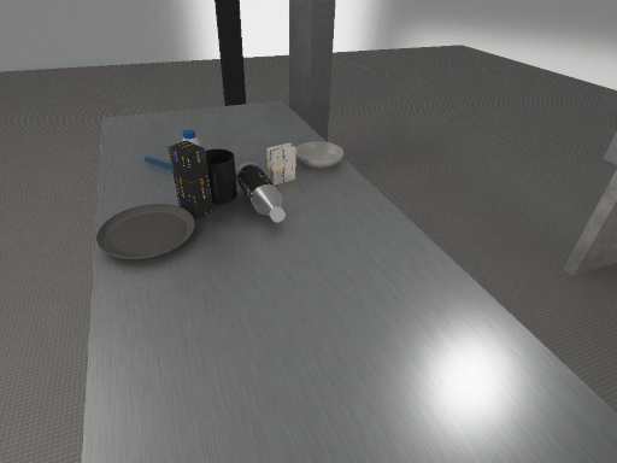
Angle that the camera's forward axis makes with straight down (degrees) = 54
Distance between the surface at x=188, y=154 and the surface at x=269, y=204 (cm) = 18.3
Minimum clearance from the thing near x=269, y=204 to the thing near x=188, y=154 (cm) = 7.6
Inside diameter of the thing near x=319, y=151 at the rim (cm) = 12.3
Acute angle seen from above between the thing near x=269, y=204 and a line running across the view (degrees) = 65
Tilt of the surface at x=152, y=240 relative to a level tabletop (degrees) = 0
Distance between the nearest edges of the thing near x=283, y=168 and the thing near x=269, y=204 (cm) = 2.0
